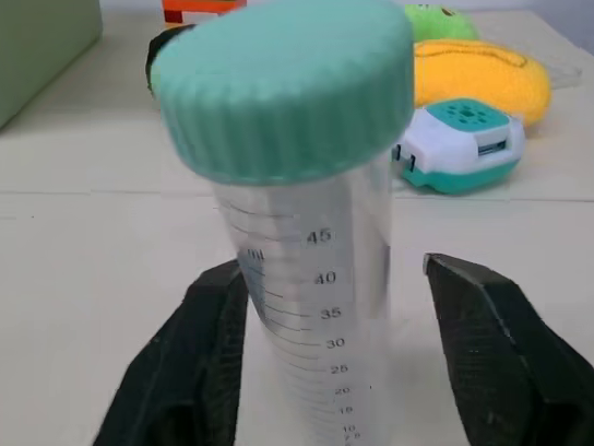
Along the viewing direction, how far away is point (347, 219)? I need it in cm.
6.5cm
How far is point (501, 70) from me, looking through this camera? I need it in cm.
27.7cm
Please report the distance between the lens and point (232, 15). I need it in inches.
2.8in
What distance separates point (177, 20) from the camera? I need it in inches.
14.2in
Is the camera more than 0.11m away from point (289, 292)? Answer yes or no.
no
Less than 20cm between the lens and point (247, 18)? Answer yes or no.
yes
